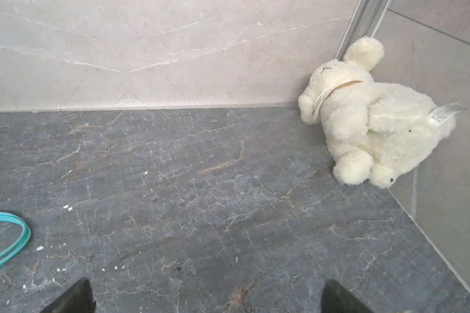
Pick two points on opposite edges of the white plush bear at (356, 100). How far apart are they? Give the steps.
Actual span ≈ 21.1 cm
Edge pixels: (321, 65), (419, 163)
Span in pixels = √((419 − 321)² + (163 − 65)²) = 139 px
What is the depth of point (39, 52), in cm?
40.3
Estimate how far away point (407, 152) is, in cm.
32.0
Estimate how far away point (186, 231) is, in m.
0.293
